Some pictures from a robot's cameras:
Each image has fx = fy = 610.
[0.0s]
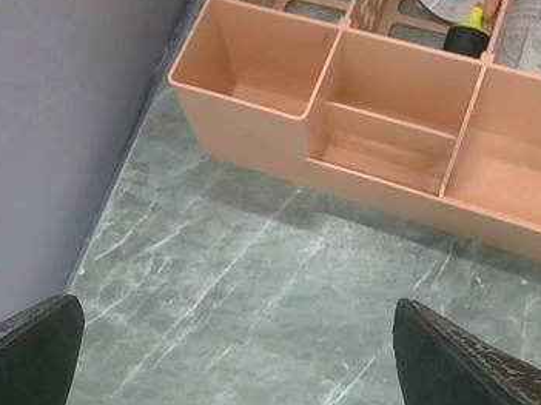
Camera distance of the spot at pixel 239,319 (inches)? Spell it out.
fifteen inches
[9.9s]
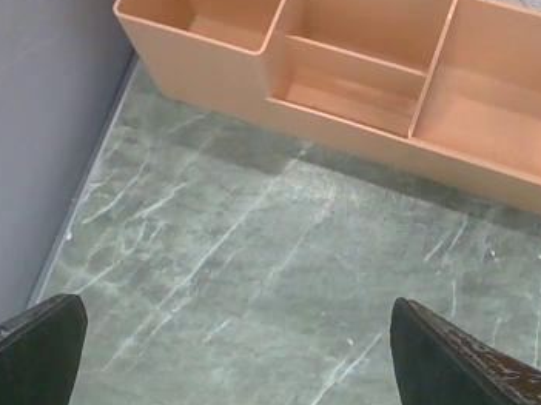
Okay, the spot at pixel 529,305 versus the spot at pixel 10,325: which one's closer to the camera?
the spot at pixel 10,325
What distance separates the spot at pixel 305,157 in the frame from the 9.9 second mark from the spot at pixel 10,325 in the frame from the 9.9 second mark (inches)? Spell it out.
eleven inches
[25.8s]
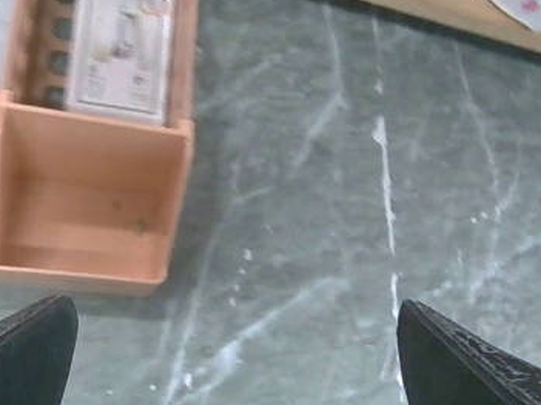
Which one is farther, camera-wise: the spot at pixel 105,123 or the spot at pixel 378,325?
the spot at pixel 378,325
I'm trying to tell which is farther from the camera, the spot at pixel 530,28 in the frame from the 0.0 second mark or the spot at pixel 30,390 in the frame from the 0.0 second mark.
the spot at pixel 530,28 in the frame from the 0.0 second mark
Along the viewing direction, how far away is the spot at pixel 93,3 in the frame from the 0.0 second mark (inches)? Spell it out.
fifteen inches
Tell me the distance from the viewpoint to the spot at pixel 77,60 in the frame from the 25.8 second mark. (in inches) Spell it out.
thirteen inches
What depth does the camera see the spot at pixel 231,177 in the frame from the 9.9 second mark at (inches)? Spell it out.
fifteen inches
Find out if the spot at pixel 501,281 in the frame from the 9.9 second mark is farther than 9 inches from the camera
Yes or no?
yes
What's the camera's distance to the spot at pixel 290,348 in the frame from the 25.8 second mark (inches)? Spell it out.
fourteen inches
